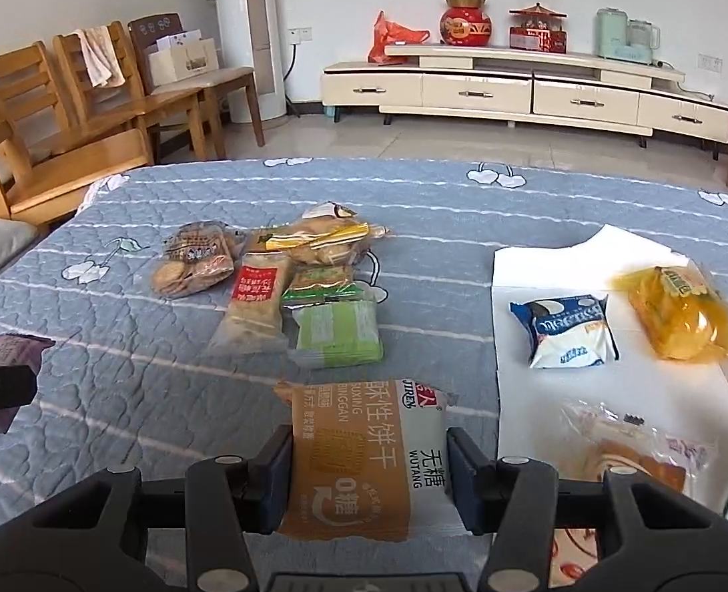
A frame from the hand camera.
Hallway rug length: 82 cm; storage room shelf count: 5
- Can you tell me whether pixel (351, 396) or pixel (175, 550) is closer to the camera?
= pixel (351, 396)
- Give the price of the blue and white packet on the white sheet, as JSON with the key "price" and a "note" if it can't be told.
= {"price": null, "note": "The price can't be told from the photo."}
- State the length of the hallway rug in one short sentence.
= The hallway rug is 82 cm long.
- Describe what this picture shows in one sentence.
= A black gripper is over a blue-grey quilted surface scattered with packaged snacks, with wooden chairs and a long low cabinet in the background.
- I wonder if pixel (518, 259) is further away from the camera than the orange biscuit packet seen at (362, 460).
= Yes.
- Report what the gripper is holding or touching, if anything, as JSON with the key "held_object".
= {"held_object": "brown and white biscuit packet"}
